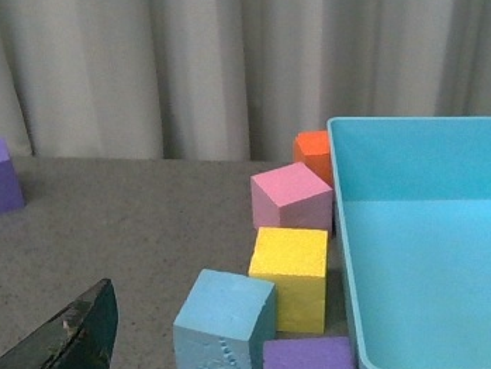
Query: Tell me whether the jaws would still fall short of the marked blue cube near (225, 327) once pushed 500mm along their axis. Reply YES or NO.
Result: NO
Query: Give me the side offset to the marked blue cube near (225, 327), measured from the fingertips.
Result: left: 53mm
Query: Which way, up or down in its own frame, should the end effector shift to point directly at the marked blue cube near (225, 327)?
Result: down
